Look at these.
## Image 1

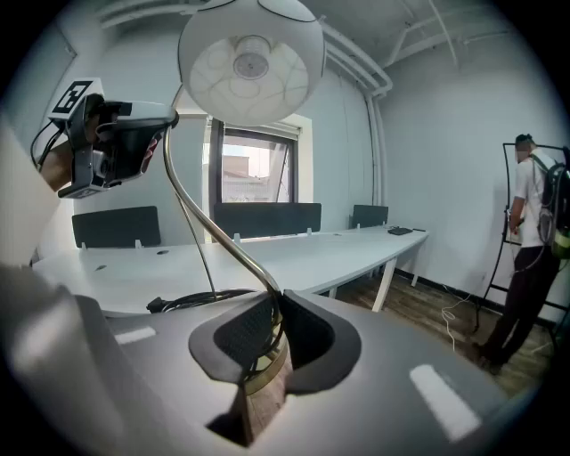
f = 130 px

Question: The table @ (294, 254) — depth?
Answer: Approx. 668 millimetres

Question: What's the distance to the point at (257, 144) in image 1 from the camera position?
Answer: Approx. 1157 millimetres

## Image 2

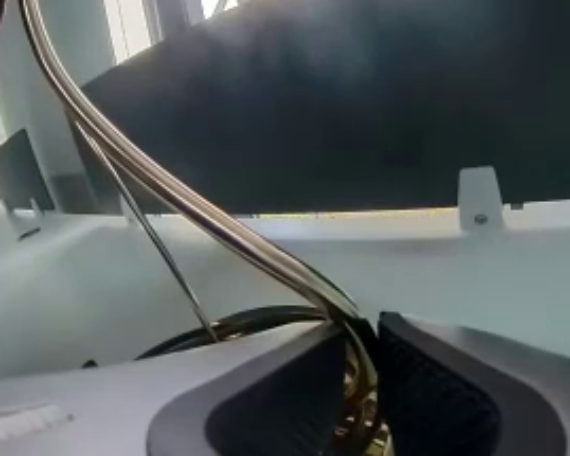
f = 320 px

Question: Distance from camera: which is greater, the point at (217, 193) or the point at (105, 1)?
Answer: The point at (105, 1)

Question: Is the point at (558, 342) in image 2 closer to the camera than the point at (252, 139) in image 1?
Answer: Yes

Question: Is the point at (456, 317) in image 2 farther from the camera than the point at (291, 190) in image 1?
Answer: No

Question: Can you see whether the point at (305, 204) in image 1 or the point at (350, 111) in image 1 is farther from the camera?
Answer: The point at (350, 111) in image 1

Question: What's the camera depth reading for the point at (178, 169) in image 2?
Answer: Approx. 444 millimetres

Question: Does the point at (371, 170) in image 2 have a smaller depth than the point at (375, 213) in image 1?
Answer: Yes

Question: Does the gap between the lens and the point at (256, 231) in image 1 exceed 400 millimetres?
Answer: Yes

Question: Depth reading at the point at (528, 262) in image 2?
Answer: Approx. 205 millimetres

